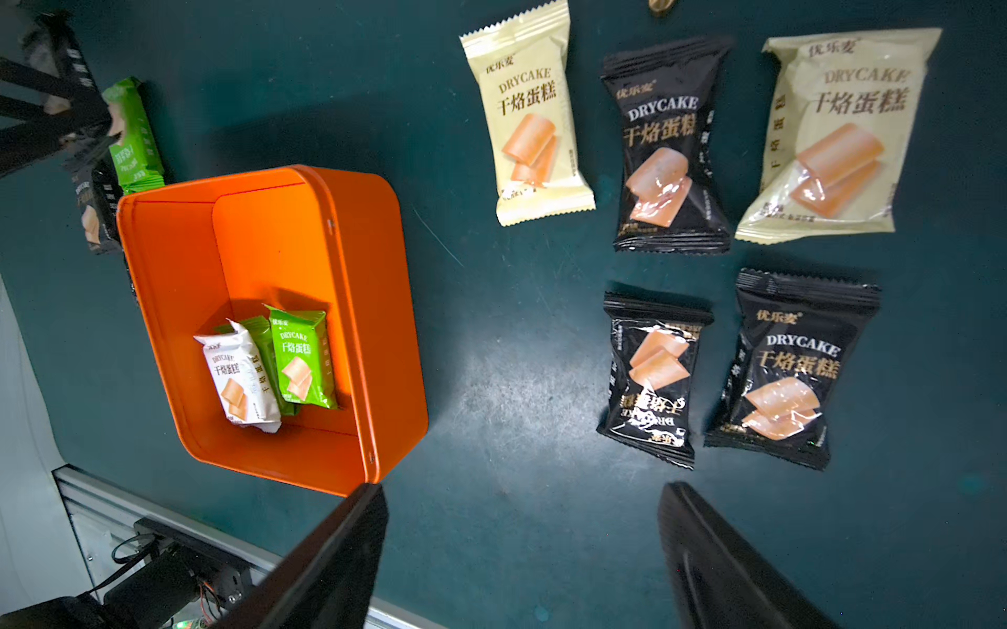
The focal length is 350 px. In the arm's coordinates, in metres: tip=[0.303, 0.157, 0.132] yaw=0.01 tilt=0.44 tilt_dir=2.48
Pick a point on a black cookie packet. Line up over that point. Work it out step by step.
Black cookie packet: pixel (805, 317)
Spot straight below the gripper: (592, 360)
Gap right in the image ≈ 0.093 m
Gap up in the image ≈ 0.035 m
Image right, in the arm's axes = (cos(yaw), sin(yaw)) = (cos(0.01), sin(0.01)) = (1.000, 0.010)
Image up, in the arm's axes = (-sin(yaw), cos(yaw)) = (-0.010, 1.000)
Move = gap right × image right + gap up × image up = 0.093 × (1.000, 0.010) + 0.035 × (-0.010, 1.000) = (0.093, 0.036) m
Goal = tip + move = (0.303, 0.157) + (0.093, 0.036) = (0.396, 0.193) m
Distance to move = √(0.093² + 0.036²) = 0.100 m
Lined up before the move (within 0.02 m)? 0.100 ≥ 0.02, so no
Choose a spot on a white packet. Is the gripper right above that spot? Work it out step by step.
White packet: pixel (249, 404)
Spot straight below the gripper: (592, 360)
Gap right in the image ≈ -0.254 m
Gap up in the image ≈ -0.055 m
Image right, in the arm's axes = (cos(yaw), sin(yaw)) = (cos(0.01), sin(0.01)) = (1.000, 0.010)
Image up, in the arm's axes = (-sin(yaw), cos(yaw)) = (-0.010, 1.000)
Move = gap right × image right + gap up × image up = -0.254 × (1.000, 0.010) + (-0.055) × (-0.010, 1.000) = (-0.253, -0.058) m
Goal = tip + move = (0.303, 0.157) + (-0.253, -0.058) = (0.050, 0.099) m
Distance to move = √((-0.253)² + (-0.058)²) = 0.260 m
Lined up (within 0.02 m)? 0.260 ≥ 0.02, so no
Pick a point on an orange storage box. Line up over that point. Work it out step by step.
Orange storage box: pixel (288, 239)
Spot straight below the gripper: (592, 360)
Gap right in the image ≈ -0.232 m
Gap up in the image ≈ 0.063 m
Image right, in the arm's axes = (cos(yaw), sin(yaw)) = (cos(0.01), sin(0.01)) = (1.000, 0.010)
Image up, in the arm's axes = (-sin(yaw), cos(yaw)) = (-0.010, 1.000)
Move = gap right × image right + gap up × image up = -0.232 × (1.000, 0.010) + 0.063 × (-0.010, 1.000) = (-0.233, 0.061) m
Goal = tip + move = (0.303, 0.157) + (-0.233, 0.061) = (0.070, 0.218) m
Distance to move = √((-0.233)² + 0.061²) = 0.241 m
Lined up before the move (within 0.02 m)? 0.241 ≥ 0.02, so no
